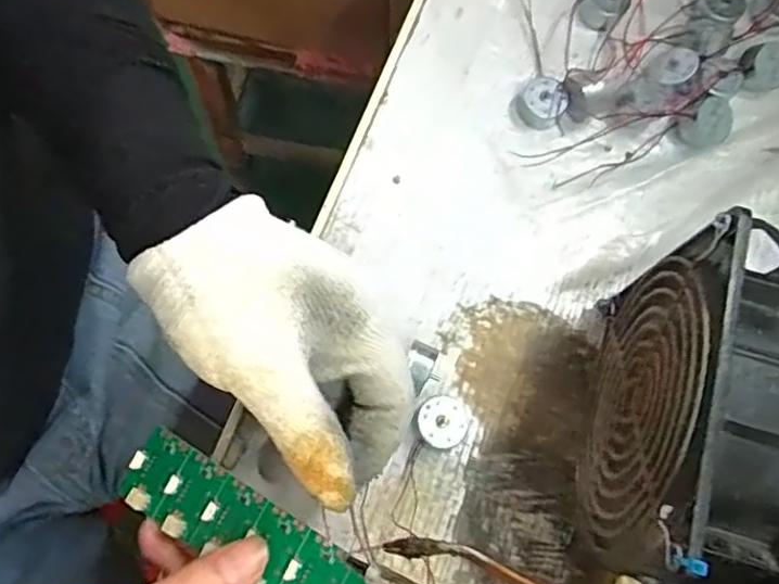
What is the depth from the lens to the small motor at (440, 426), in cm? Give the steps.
Edge pixels: (414, 421), (472, 421)
Real size parallel to the image plane ~ 2.6 cm
Apparent size = 472 - 414 = 58 px
Focal length ~ 660 px
Distance from the camera = focal length * real size / apparent size = 660 * 2.6 / 58 = 29.6 cm
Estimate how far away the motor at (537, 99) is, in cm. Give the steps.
Edge pixels: (512, 103), (568, 103)
Real size parallel to the image plane ~ 2.9 cm
Apparent size = 568 - 512 = 56 px
Distance from the camera = focal length * real size / apparent size = 660 * 2.9 / 56 = 34.2 cm
